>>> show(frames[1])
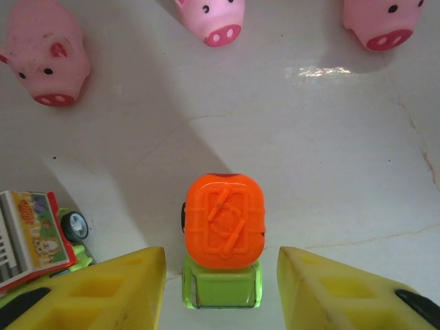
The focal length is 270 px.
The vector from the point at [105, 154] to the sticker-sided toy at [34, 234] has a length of 1.8 inches.
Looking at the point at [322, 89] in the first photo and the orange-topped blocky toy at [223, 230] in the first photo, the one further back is the point at [322, 89] in the first photo.
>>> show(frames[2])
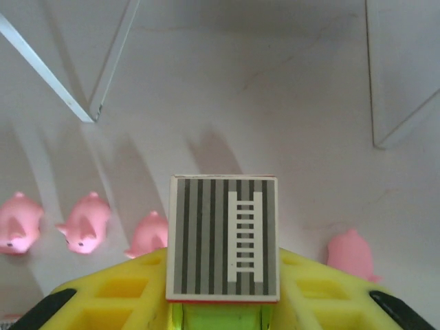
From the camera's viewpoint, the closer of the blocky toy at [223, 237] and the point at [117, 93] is the blocky toy at [223, 237].
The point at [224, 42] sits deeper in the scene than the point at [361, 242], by 4.2 inches.
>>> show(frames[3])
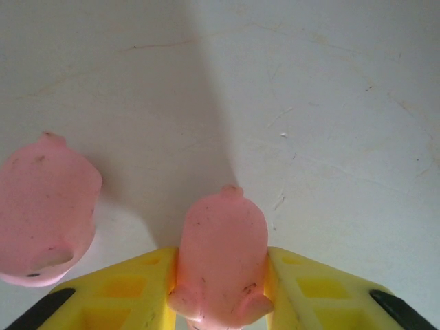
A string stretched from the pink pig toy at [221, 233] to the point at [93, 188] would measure 1.7 inches.
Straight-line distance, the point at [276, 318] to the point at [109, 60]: 4.3 inches.
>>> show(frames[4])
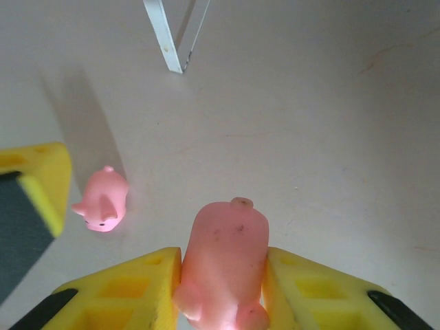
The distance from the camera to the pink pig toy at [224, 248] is 3.3 inches.
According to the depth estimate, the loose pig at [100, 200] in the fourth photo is 7.4 inches from the camera.
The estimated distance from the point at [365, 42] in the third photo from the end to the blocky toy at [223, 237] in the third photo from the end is 12.6 inches.
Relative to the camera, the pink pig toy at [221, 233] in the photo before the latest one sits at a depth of 3.3 inches.
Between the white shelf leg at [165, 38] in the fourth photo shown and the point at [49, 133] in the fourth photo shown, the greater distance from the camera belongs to the point at [49, 133] in the fourth photo shown.
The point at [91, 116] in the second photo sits 10.7 inches from the camera.
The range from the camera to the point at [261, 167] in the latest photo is 8.5 inches.
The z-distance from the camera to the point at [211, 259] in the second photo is 2.5 inches.
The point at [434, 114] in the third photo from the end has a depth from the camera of 10.1 inches.
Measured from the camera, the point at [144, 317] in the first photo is 2.8 inches away.
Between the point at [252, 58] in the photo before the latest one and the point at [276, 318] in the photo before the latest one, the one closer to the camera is the point at [276, 318] in the photo before the latest one.
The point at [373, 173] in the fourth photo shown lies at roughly 8.4 inches from the camera.
